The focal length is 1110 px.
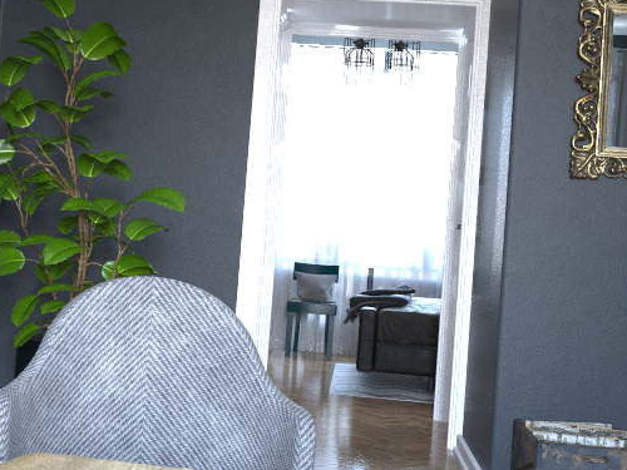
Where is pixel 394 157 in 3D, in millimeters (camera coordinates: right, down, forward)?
(720, -701, 10052)

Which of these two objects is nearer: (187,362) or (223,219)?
(187,362)

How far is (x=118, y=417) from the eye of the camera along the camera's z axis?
7.94ft

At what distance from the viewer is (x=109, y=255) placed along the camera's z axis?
18.4 ft

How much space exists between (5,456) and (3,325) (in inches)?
144

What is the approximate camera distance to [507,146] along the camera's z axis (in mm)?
4491

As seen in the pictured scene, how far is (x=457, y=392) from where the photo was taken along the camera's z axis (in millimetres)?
5479

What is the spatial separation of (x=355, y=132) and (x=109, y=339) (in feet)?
25.5

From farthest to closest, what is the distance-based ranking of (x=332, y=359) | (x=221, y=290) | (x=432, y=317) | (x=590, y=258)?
(x=332, y=359) → (x=432, y=317) → (x=221, y=290) → (x=590, y=258)

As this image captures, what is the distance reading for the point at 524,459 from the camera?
13.2 ft

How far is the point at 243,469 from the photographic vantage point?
2385 mm

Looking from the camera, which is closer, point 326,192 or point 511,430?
point 511,430

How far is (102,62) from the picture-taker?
5613 millimetres

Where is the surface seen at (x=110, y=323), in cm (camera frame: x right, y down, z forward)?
(-45, 20, 243)

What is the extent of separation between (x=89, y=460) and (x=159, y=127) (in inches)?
158

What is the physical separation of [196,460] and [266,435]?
19 cm

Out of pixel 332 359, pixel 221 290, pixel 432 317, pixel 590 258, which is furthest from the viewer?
pixel 332 359

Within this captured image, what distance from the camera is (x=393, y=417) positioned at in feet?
20.9

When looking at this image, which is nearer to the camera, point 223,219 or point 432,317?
point 223,219

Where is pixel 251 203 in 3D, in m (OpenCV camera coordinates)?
(-0.31, -0.16, 5.53)

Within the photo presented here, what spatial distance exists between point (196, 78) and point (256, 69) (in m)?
0.31

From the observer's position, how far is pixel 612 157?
4.34 m

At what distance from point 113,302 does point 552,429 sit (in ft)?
6.96
